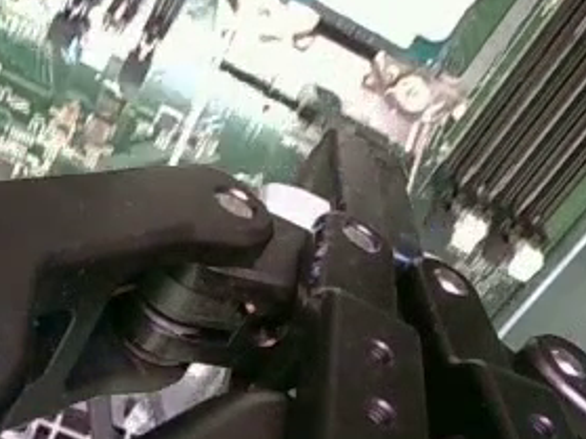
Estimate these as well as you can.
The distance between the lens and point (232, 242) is 0.11 m.
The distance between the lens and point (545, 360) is 0.12 m.
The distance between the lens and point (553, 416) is 0.10 m.
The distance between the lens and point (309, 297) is 0.11 m.
